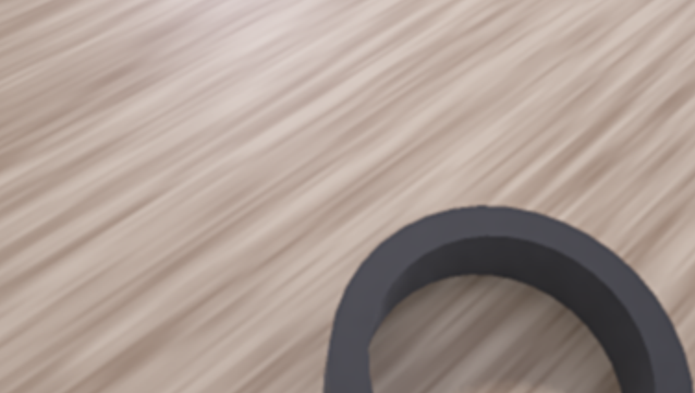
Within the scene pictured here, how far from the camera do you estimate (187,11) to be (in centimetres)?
31.7

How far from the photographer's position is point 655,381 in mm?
224

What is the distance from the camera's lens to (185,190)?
273 mm

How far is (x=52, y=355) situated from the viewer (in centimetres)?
24.1

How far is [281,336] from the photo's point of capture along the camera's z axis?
0.249m

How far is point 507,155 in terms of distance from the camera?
0.956ft
